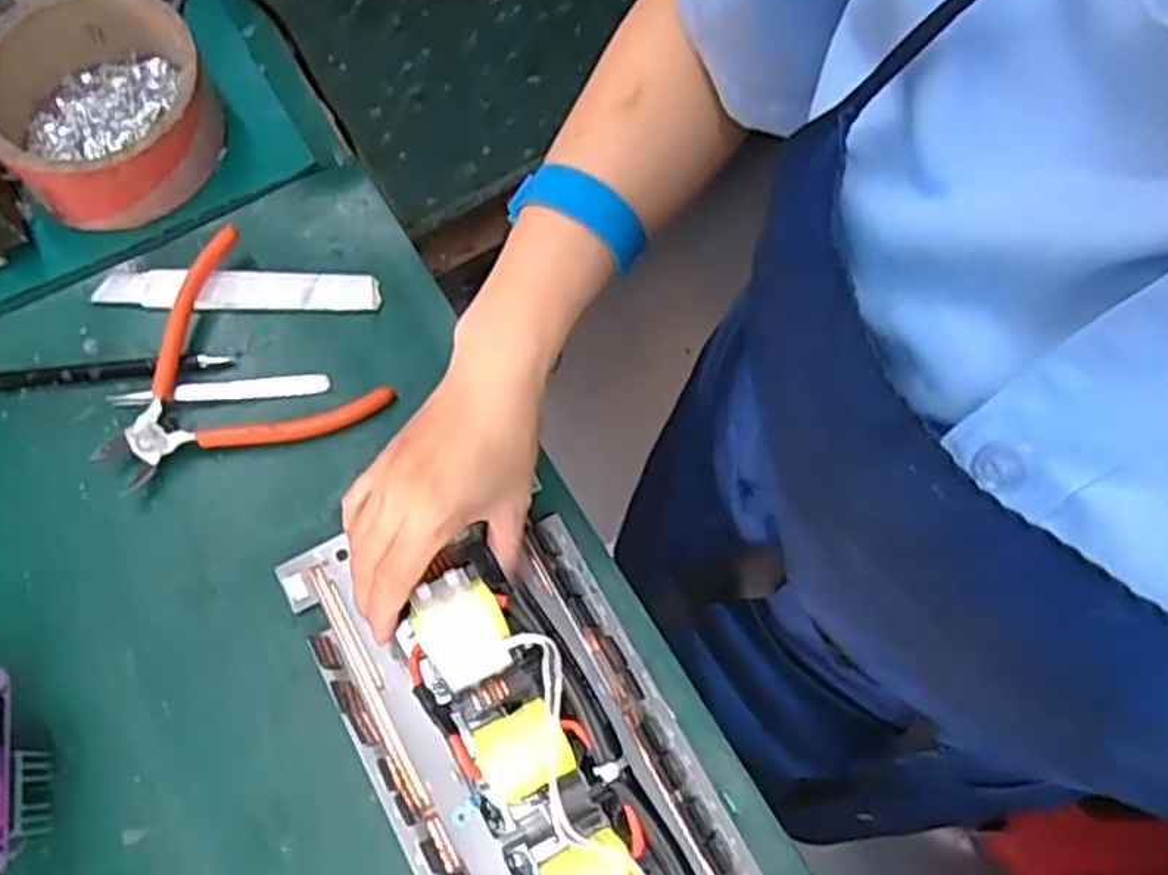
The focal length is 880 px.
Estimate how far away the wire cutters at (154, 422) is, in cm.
46.9
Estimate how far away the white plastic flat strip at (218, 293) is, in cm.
49.1
